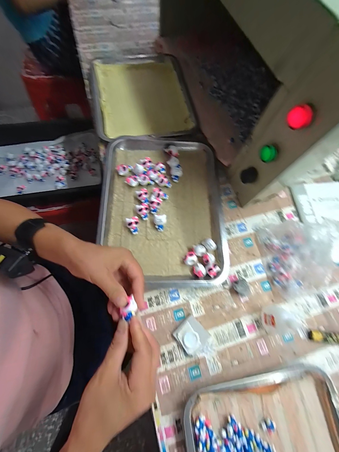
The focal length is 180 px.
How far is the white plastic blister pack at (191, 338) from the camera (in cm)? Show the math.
Edges: (181, 322), (207, 349)
Real size ≈ 6.7 cm
Size in pixels = √((207 - 181)² + (349 - 322)²) = 37 px
Depth = focal length × real size / size in pixels = 180 × 6.7 / 37 = 32.6 cm
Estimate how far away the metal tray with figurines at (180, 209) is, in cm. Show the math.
Edges: (151, 137), (151, 289)
Real size ≈ 33.9 cm
Size in pixels = 289 - 137 = 152 px
Depth = focal length × real size / size in pixels = 180 × 33.9 / 152 = 40.1 cm
